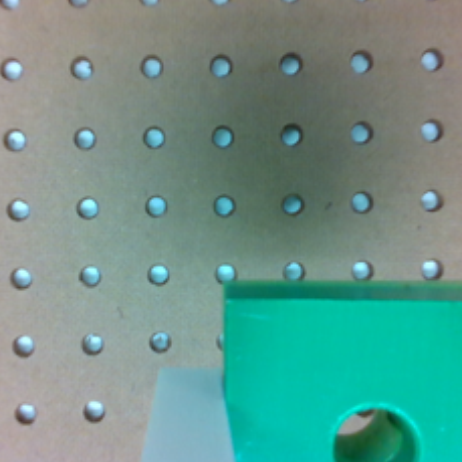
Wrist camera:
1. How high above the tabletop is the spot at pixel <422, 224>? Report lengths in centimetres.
0.0
